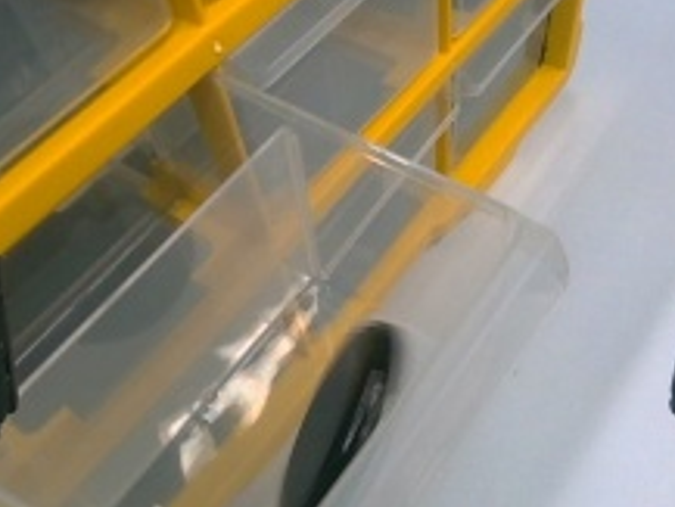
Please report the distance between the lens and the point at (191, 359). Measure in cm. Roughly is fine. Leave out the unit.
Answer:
20
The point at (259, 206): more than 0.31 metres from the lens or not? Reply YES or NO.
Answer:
NO.
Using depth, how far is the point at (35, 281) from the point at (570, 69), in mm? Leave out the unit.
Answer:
364
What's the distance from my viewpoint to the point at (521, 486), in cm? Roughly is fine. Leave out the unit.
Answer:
31
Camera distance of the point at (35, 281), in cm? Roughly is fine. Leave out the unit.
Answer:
18
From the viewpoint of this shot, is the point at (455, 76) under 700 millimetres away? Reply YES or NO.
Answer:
YES.
